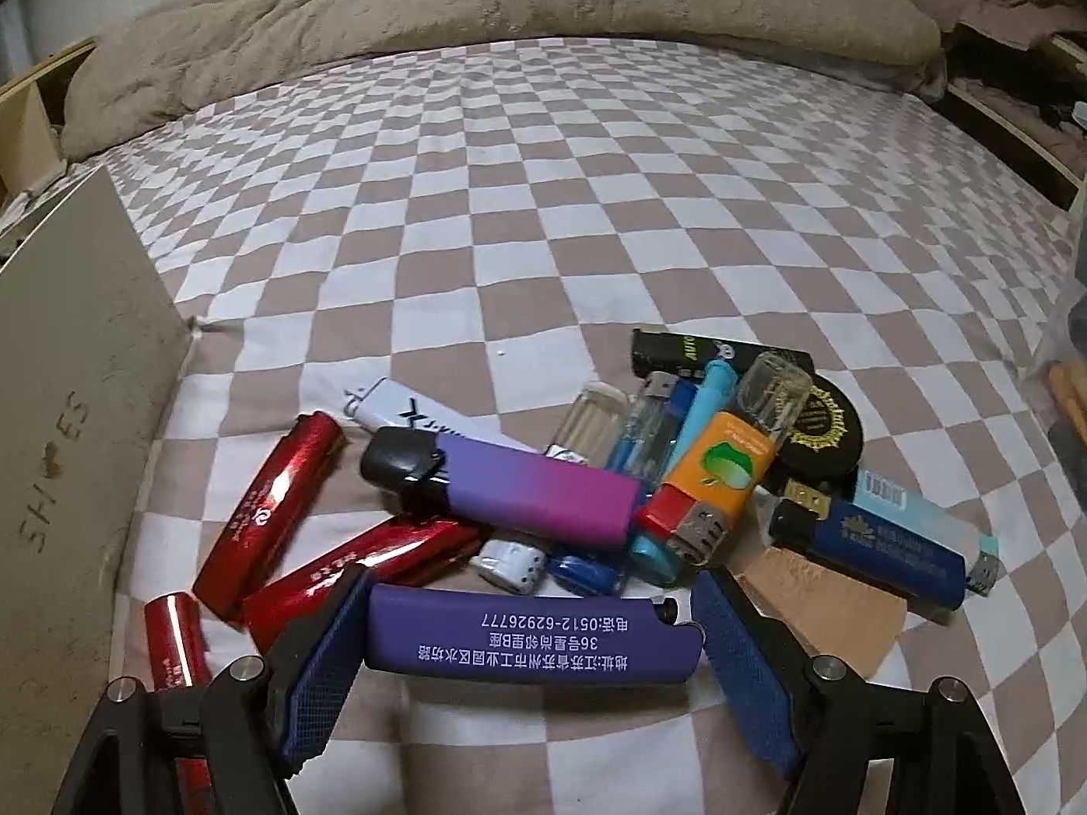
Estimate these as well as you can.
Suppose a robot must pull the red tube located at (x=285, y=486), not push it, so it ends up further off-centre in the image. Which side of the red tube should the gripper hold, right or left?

left

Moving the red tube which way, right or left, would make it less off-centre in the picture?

right

